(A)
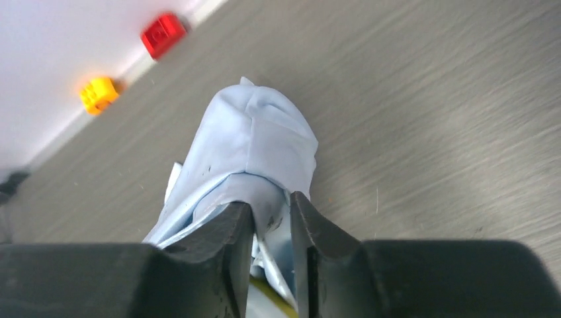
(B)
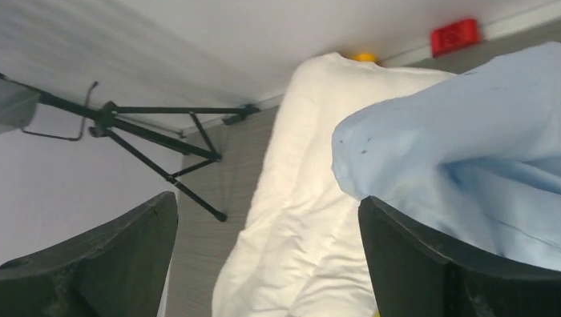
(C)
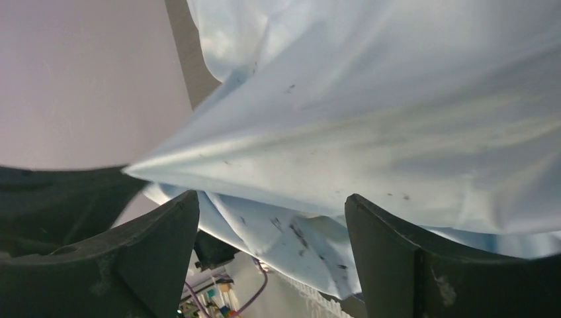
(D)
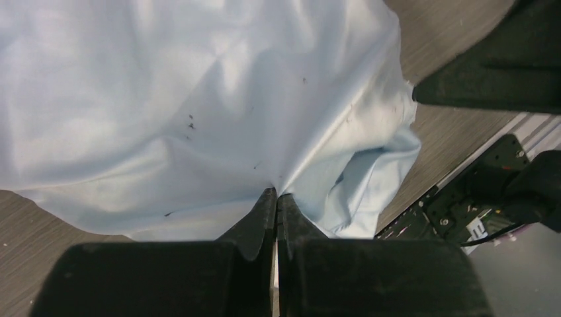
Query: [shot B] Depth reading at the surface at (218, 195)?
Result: 80.8 centimetres
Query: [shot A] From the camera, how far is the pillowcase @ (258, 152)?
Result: 16.0 centimetres
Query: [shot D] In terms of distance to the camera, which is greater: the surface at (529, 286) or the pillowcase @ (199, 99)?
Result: The surface at (529, 286)
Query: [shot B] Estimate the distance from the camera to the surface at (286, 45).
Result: 56.2 centimetres
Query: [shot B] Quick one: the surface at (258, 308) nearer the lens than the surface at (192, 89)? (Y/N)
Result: Y
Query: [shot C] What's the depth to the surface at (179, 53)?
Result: 75.4 centimetres
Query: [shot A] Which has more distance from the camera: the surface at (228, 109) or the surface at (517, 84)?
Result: The surface at (517, 84)
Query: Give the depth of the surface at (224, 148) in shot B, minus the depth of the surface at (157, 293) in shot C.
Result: 73.4 centimetres
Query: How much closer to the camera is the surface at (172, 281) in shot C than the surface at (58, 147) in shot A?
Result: 40.2 centimetres
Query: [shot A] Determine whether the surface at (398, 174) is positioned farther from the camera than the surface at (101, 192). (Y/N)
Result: N
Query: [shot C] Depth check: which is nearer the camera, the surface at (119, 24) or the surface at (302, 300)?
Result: The surface at (302, 300)
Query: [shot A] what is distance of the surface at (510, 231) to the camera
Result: 28.1 centimetres
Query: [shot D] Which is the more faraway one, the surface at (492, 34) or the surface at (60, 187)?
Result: The surface at (60, 187)
